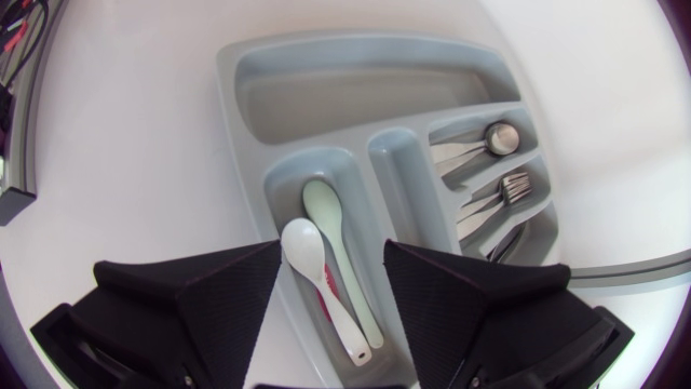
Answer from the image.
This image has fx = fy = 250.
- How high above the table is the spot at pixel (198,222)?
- 0.0 cm
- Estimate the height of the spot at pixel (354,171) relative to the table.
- 3.9 cm
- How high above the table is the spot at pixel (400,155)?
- 3.1 cm
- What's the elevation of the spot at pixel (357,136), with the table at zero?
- 4.2 cm
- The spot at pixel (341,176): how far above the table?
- 2.8 cm
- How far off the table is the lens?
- 16.8 cm
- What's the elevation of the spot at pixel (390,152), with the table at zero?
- 2.4 cm
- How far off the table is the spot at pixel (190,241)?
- 0.0 cm
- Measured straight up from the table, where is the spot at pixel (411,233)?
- 1.8 cm
